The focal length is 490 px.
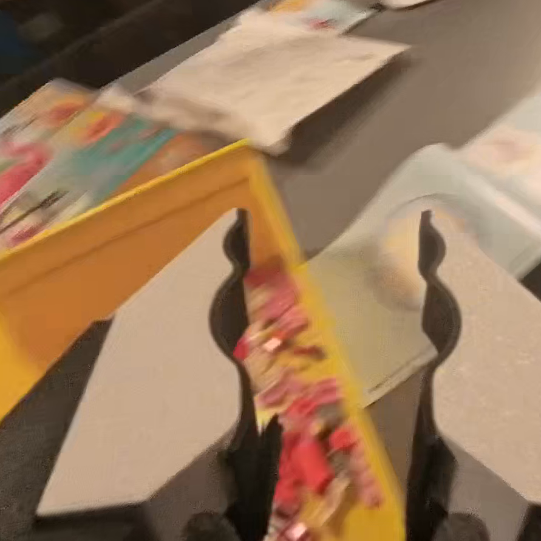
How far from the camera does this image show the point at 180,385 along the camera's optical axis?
0.270ft

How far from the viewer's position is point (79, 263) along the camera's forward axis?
0.362m

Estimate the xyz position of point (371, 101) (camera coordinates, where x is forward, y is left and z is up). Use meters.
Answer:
(0.459, -0.102, 0.164)

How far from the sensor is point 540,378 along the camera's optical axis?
75 mm

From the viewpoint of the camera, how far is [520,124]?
0.370 m

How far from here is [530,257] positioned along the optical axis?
0.276 metres

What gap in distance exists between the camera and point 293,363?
1.078 ft

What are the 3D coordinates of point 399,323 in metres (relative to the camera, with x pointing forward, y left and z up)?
(0.317, -0.089, -0.035)

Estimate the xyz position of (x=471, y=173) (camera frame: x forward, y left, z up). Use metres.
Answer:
(0.330, -0.146, 0.070)

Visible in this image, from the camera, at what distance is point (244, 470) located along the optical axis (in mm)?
74

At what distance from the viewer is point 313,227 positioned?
1.302 ft

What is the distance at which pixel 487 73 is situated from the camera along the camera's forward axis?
41.8cm
